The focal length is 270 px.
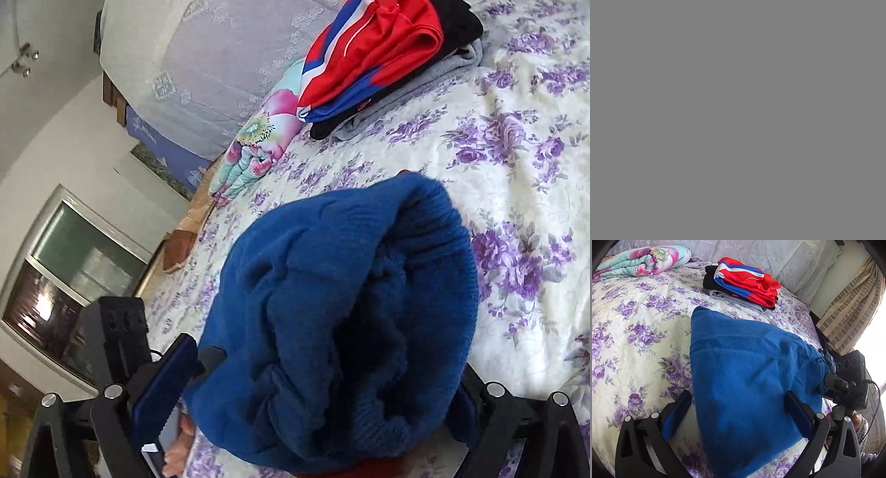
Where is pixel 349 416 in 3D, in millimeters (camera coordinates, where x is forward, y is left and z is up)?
(62, -15, -49)

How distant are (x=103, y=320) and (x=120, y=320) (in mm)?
28

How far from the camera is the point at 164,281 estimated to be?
1038mm

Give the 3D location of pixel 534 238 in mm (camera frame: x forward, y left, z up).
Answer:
(80, -101, 3)

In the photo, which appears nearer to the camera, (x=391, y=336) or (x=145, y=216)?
(x=391, y=336)

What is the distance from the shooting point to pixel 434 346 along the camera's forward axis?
0.066m

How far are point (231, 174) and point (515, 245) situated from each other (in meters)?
0.696

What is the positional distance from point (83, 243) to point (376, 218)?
7.029ft

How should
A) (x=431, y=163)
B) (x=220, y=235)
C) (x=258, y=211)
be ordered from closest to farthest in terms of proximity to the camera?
(x=431, y=163), (x=258, y=211), (x=220, y=235)

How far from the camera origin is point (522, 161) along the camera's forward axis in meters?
0.101

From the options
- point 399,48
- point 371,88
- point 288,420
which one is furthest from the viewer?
point 371,88

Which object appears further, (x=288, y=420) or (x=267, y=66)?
(x=267, y=66)

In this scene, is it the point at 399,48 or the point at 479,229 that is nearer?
the point at 479,229

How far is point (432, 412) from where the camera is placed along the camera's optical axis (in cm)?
6.0

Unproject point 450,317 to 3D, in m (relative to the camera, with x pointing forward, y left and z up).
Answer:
(0.065, -0.045, -0.022)

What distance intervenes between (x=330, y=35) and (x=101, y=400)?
41.9cm

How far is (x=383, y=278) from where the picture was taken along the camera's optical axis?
0.227 ft

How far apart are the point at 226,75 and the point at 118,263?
154.3 cm

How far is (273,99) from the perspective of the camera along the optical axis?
587mm

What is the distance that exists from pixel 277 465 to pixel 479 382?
0.256ft

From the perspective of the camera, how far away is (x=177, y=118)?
3.647 feet

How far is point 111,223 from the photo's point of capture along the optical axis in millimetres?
1586

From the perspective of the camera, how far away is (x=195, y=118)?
109.0 cm
